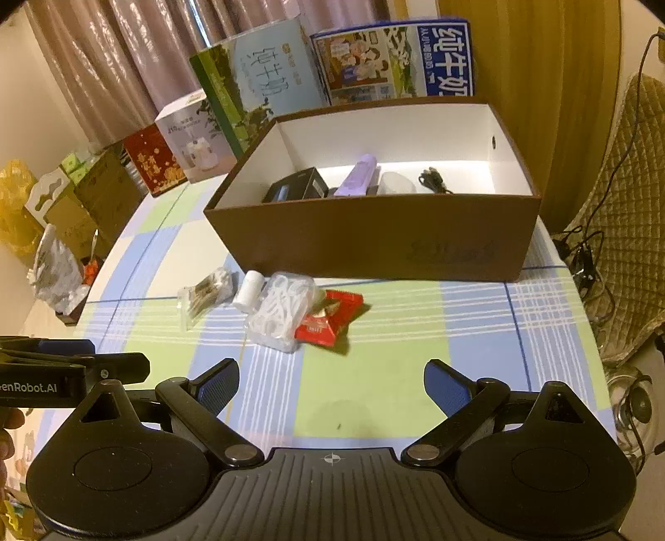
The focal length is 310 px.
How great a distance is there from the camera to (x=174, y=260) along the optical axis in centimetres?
47.9

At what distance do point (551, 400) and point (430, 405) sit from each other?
20.5cm

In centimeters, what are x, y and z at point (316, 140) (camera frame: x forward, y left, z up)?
(47.6, 2.5, 24.5)

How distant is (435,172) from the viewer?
40.8 centimetres

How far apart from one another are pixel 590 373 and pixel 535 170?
0.67 metres

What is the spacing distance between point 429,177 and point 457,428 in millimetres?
412

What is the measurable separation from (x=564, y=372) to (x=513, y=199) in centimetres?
17.2

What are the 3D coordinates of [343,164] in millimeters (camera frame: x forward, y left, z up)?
(506, -20, 212)

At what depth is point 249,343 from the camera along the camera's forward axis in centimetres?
34.6

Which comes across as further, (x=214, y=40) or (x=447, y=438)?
(x=214, y=40)

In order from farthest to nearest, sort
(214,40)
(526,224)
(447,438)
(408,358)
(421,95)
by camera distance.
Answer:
(214,40), (421,95), (408,358), (526,224), (447,438)

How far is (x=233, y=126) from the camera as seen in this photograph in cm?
52.5

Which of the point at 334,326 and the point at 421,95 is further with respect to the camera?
the point at 421,95

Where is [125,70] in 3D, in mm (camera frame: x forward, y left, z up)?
(1026, 1053, 1105)

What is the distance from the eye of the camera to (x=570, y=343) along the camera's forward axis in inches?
9.64

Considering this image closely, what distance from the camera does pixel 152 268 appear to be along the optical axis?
0.48 m

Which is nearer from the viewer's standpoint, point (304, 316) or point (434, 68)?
point (304, 316)

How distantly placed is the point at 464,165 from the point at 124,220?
137.5 centimetres

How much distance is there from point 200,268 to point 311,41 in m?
0.44

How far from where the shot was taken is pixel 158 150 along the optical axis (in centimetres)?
56.5

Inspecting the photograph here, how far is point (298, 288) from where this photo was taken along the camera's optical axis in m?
0.35

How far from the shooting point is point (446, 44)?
1.270 feet

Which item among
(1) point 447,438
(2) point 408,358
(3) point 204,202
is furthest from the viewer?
(3) point 204,202
